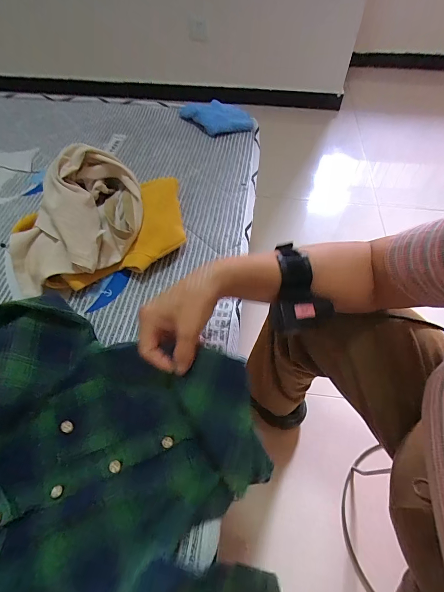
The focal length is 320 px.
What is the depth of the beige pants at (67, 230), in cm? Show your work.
Edge pixels: (104, 150), (19, 298)
Actual span: about 24.5 cm
Span in pixels = sqrt((104 - 19)^2 + (298 - 150)^2) = 171 px
Depth = focal length * actual span / span in pixels = 320 * 24.5 / 171 = 45.8 cm
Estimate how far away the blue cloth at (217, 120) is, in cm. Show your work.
Edge pixels: (182, 119), (247, 112)
Actual span: about 15.8 cm
Span in pixels = sqrt((247 - 182)^2 + (119 - 112)^2) = 65 px
Depth = focal length * actual span / span in pixels = 320 * 15.8 / 65 = 77.8 cm
